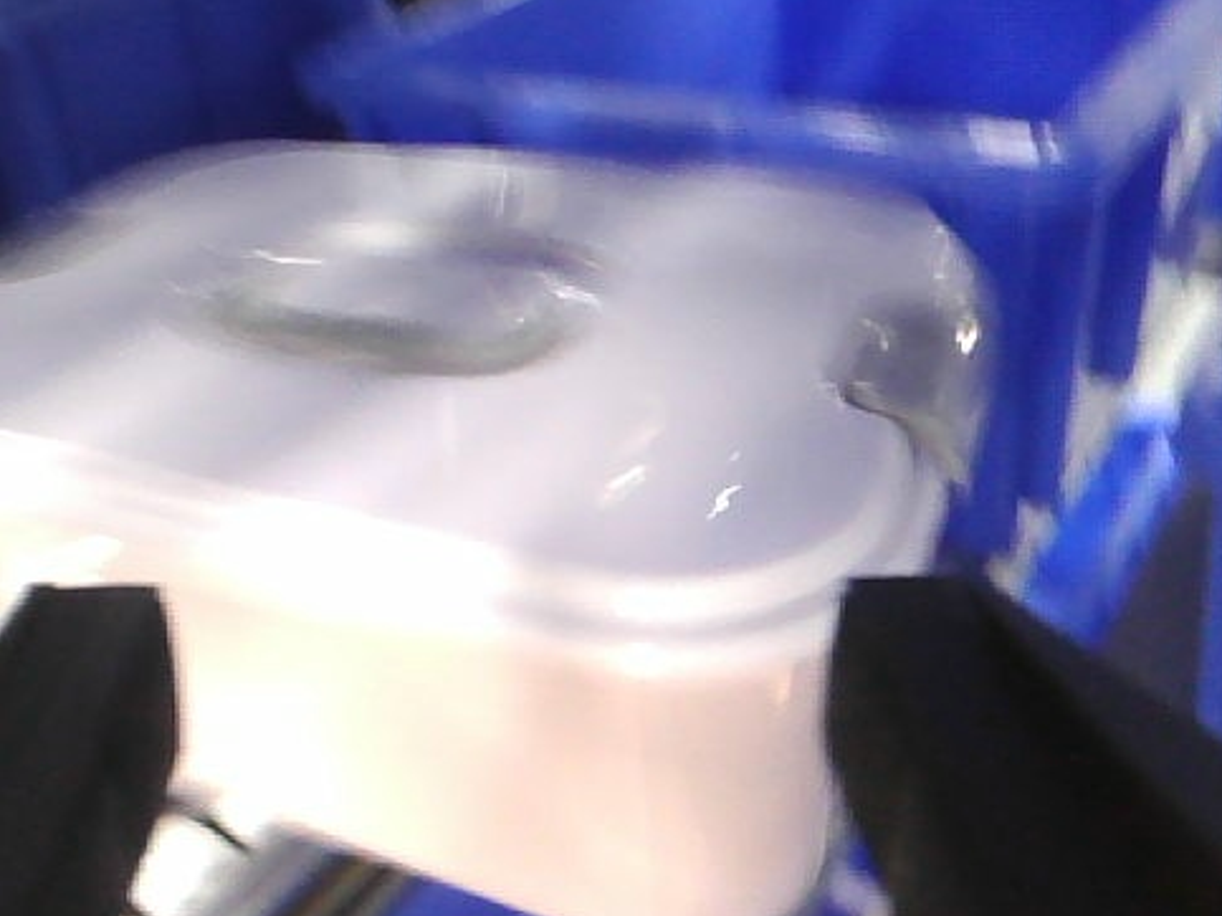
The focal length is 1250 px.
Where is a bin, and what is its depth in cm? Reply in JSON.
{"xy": [433, 439], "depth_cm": 29.6}
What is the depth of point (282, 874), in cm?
39.8
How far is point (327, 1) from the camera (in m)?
0.818
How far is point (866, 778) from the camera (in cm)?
10.2
